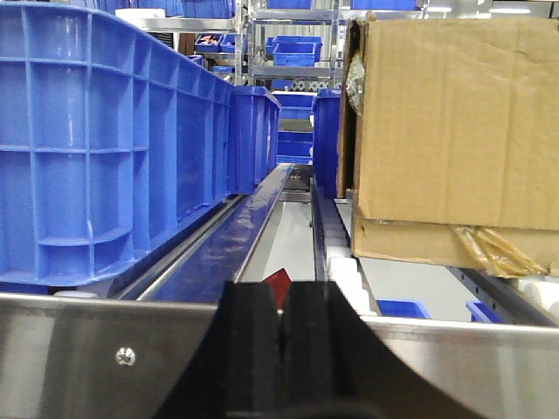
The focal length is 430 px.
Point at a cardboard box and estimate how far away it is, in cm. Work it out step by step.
Location: (454, 122)
Opposite edges: (455, 19), (455, 266)
Size in the image = 266 - 19 = 247 px
Actual size ~ 19.3 cm
Depth = focal length * actual size / size in the image = 430 * 19.3 / 247 = 33.6 cm
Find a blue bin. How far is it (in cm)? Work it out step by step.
Location: (88, 131)
Opposite edges: (116, 17), (116, 276)
Size in the image = 276 - 17 = 259 px
Actual size ~ 15.8 cm
Depth = focal length * actual size / size in the image = 430 * 15.8 / 259 = 26.2 cm
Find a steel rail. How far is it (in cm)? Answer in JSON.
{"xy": [88, 350], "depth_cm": 19.4}
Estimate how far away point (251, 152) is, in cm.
69.5
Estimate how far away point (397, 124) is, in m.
0.342
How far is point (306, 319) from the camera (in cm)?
9.5
